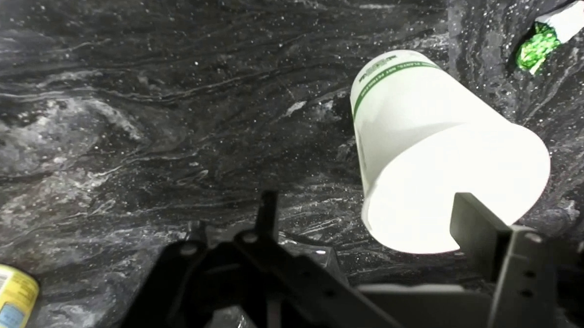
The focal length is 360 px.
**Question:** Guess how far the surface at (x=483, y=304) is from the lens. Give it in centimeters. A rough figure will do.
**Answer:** About 9 cm

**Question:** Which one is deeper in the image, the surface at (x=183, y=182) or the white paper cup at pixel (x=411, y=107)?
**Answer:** The surface at (x=183, y=182)

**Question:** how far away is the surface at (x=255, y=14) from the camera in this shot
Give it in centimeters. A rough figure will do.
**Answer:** About 23 cm

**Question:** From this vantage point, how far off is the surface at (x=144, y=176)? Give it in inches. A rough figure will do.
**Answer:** About 12 in

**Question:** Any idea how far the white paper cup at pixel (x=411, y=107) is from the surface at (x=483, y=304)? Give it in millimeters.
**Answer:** About 113 mm

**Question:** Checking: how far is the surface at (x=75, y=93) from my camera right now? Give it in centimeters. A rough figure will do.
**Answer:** About 26 cm

